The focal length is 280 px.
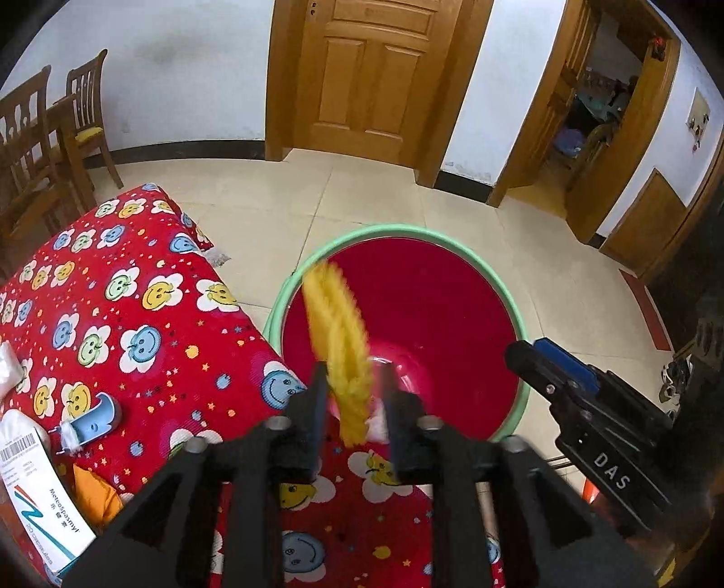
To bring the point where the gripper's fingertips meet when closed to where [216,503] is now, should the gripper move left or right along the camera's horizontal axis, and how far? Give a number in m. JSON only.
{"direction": "left", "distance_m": 0.037}

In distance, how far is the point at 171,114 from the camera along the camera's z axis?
1103 millimetres

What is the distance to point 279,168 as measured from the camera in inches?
53.53

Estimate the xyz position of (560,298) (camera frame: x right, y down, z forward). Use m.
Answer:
(0.973, -0.003, 1.085)

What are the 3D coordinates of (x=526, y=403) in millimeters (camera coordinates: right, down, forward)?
(143, 89, 195)

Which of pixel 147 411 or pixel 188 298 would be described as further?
pixel 188 298

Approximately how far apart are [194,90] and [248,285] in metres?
1.25

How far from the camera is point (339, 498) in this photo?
11.5 cm

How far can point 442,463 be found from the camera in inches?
2.31

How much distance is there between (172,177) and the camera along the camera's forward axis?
3.996 ft

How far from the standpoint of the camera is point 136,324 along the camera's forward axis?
0.497ft

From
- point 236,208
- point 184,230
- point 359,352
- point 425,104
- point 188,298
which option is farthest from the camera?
point 425,104

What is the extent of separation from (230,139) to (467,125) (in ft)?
4.28

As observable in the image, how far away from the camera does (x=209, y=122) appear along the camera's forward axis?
119.2 centimetres

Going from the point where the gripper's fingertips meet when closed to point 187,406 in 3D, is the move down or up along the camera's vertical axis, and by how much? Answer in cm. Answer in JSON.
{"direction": "down", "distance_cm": 2.7}

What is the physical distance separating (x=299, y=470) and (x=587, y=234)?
2.18m

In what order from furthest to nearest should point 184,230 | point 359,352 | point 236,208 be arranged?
point 236,208, point 184,230, point 359,352

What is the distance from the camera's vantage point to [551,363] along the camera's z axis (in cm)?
12.1

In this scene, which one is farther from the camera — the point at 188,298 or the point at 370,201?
the point at 370,201

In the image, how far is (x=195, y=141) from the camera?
1.27m

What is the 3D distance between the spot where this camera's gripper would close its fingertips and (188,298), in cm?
13.3

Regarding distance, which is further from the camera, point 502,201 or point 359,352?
point 502,201

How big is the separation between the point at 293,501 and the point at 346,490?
0.03 metres

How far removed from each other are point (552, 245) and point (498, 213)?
1.317ft

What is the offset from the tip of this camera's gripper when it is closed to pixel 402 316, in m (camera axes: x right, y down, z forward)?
(0.061, -0.011, 0.254)

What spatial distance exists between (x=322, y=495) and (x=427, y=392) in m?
0.33

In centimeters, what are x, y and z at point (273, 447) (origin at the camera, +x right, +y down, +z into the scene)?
(-2.3, 4.0, 6.6)
